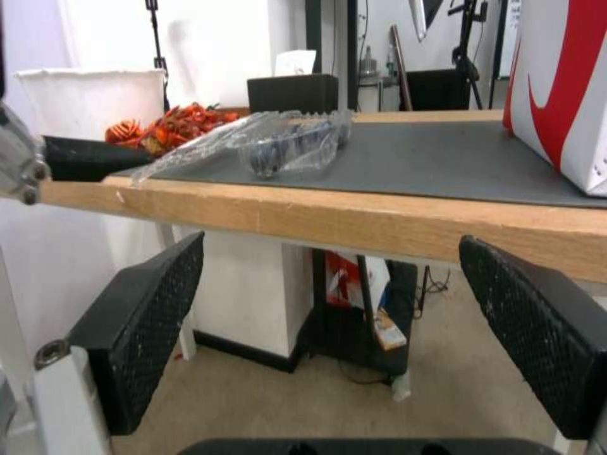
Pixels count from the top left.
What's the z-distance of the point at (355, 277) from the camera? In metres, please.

1.209 metres

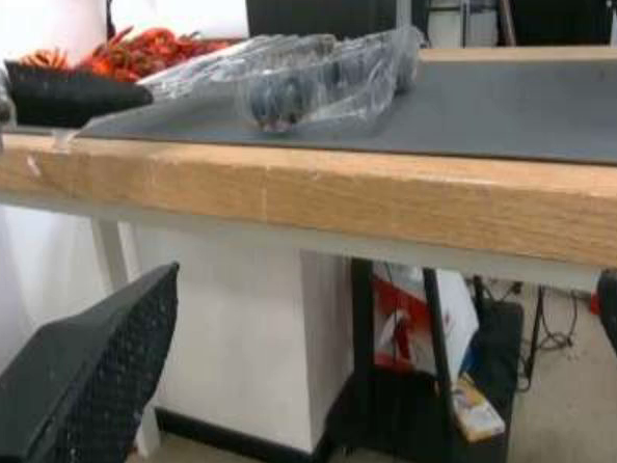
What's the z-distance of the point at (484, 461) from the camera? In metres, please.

1.081 metres

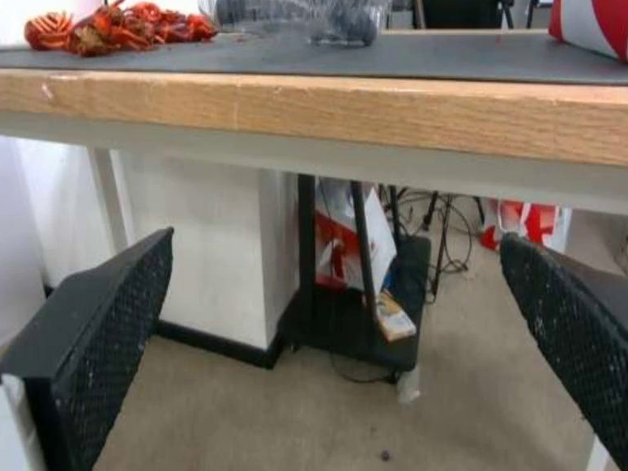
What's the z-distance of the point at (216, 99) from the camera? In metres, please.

0.233 metres

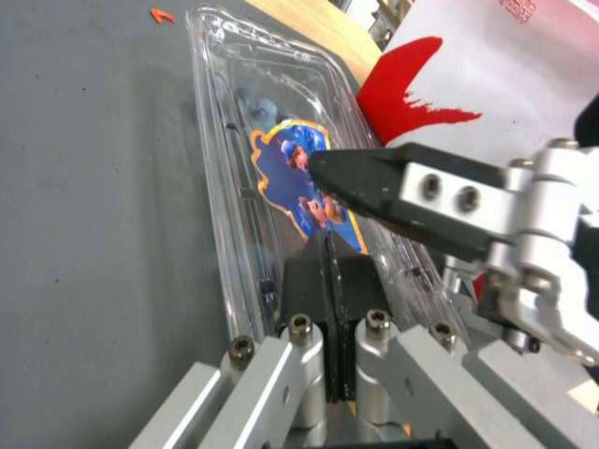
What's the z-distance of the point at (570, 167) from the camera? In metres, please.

0.111 metres

